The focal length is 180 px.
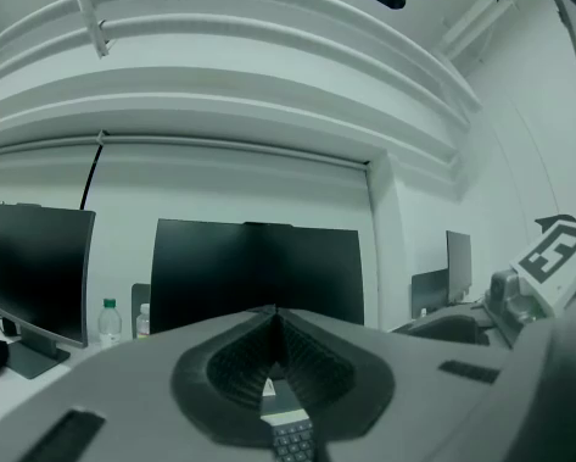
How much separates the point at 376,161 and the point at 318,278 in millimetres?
1066

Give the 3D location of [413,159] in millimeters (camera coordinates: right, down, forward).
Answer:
(949, -528, 1188)

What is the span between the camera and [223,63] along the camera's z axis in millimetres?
692

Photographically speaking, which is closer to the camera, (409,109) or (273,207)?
(273,207)

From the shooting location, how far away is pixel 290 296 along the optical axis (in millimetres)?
419

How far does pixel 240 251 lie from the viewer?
1.339 feet

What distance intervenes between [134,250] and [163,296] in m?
0.59

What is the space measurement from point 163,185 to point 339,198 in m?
1.00

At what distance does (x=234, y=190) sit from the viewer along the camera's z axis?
0.92 meters

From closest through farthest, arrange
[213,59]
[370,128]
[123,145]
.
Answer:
[213,59] → [123,145] → [370,128]

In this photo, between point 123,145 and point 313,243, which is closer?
point 313,243

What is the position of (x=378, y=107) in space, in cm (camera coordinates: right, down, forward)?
(59.1, -78.1, 98.4)

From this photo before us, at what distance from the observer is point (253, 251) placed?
418 mm

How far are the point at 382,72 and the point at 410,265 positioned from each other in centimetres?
105.1

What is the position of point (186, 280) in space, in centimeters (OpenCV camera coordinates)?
(-21.7, 11.0, 35.8)

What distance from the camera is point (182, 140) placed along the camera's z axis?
2.731 feet

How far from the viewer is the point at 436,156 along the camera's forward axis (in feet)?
4.53

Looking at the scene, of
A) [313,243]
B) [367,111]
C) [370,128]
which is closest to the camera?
[313,243]

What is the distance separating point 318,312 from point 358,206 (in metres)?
0.90

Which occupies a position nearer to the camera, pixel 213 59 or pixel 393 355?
pixel 393 355

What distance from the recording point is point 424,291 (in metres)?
0.87

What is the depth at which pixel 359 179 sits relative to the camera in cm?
120.9

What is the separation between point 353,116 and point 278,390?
4.532 ft
